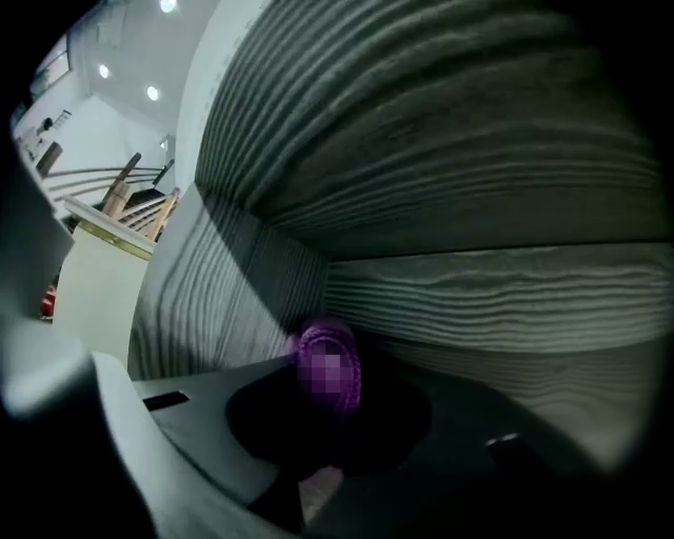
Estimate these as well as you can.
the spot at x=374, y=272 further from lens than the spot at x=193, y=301 Yep
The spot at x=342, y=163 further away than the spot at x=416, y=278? Nope
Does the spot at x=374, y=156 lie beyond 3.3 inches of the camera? Nope
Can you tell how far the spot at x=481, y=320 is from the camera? 2.5 inches
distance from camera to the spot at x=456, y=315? 2.8 inches
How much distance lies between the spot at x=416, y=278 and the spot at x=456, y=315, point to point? 1.2 inches
